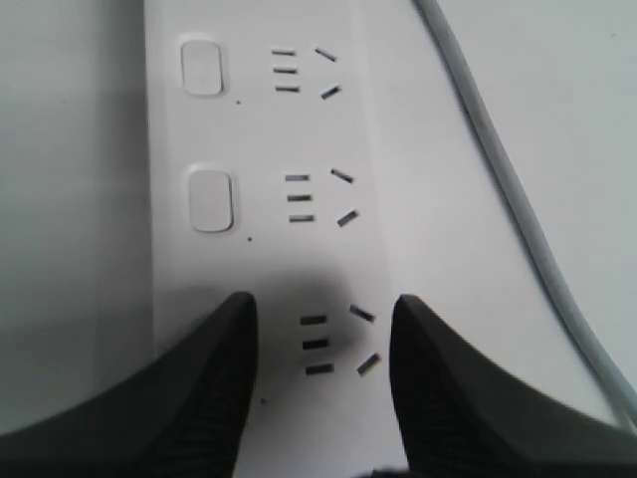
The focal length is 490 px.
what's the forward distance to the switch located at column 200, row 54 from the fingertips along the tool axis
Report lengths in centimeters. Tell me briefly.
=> 4.7 cm in the pointing direction.
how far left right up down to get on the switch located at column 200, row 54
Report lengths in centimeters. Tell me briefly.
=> Just 3.4 cm to the left and 6.8 cm up.
